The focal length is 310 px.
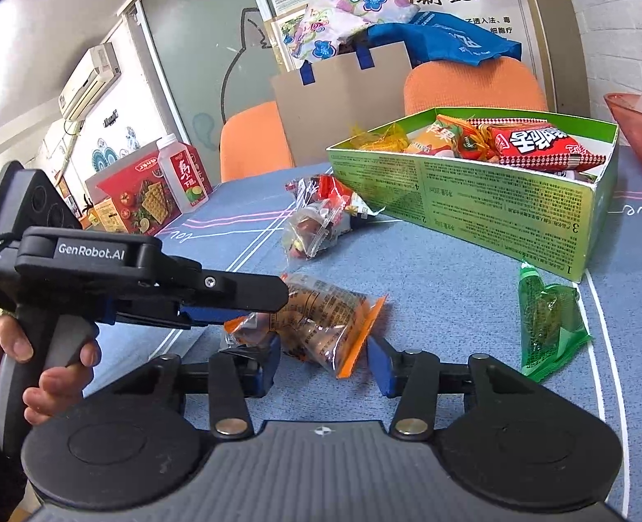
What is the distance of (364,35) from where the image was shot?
0.66 m

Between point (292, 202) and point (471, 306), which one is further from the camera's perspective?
point (292, 202)

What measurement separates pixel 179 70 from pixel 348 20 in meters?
0.95

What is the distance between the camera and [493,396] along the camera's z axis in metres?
0.06

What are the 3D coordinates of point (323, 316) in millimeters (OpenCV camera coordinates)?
(1, 27, 148)

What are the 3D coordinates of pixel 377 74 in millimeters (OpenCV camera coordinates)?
(148, -495, 698)

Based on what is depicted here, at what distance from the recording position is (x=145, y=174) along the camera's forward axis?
49.1 centimetres

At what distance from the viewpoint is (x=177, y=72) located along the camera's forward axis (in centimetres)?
118.1

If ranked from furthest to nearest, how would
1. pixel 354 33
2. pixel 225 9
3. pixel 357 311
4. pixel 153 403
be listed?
pixel 225 9
pixel 354 33
pixel 357 311
pixel 153 403

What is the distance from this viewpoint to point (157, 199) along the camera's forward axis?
51.5cm

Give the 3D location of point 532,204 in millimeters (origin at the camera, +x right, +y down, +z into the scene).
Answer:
(128, -35, 152)

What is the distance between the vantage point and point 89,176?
206.1 centimetres

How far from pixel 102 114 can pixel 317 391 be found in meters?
2.34

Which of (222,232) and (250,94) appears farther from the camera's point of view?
(250,94)

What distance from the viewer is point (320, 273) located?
0.25m

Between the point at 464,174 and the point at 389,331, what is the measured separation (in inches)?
4.60

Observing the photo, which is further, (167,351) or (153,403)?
(167,351)

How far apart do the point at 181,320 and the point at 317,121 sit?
77.2cm

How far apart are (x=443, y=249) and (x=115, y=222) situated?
0.53m

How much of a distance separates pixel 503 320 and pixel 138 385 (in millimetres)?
175

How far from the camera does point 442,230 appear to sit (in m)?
0.24

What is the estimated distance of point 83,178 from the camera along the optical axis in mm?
2121

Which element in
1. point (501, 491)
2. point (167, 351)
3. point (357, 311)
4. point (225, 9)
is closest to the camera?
point (501, 491)
